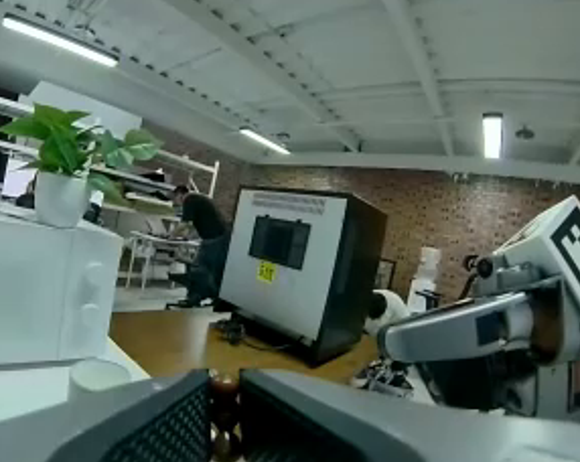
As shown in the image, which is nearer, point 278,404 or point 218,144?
point 278,404

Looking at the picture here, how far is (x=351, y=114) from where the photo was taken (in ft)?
13.561

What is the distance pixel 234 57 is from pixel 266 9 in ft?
3.004

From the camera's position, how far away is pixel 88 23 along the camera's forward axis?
6.632 feet

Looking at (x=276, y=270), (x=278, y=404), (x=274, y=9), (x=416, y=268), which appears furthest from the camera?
(x=416, y=268)

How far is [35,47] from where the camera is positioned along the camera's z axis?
8.007 feet

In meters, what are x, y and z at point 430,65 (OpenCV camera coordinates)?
(1.361, -1.499, 2.642)

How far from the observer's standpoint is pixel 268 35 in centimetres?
264.5

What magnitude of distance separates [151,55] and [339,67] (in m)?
2.183

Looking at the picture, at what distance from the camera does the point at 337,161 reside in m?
5.081

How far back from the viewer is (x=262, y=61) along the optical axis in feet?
9.680

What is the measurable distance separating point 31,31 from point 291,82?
2.753 m

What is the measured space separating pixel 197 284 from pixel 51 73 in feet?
10.859

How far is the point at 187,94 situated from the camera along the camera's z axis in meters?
3.912

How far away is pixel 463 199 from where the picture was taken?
14.120 feet

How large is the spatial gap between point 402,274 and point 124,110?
186.71 inches

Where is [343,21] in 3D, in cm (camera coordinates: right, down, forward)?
(52.2, -174.5, 233.2)

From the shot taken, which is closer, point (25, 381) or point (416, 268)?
point (25, 381)

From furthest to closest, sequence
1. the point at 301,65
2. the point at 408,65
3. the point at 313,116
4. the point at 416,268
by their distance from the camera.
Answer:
the point at 416,268 > the point at 313,116 > the point at 301,65 > the point at 408,65

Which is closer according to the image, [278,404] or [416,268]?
[278,404]

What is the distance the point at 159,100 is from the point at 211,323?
4005mm

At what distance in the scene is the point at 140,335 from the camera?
72.7 cm

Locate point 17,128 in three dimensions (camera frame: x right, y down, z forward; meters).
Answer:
(-0.410, -0.163, 0.338)
